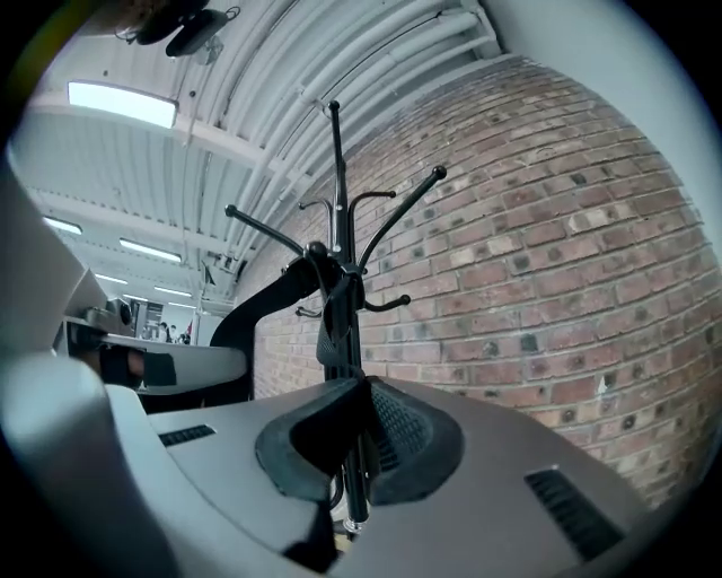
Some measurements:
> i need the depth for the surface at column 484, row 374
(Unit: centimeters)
32.0
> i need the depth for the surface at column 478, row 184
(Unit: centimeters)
39.7
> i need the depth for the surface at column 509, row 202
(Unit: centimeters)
33.6
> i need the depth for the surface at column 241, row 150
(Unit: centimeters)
100.8
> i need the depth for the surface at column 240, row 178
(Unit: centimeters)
140.3
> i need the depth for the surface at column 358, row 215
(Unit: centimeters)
74.1
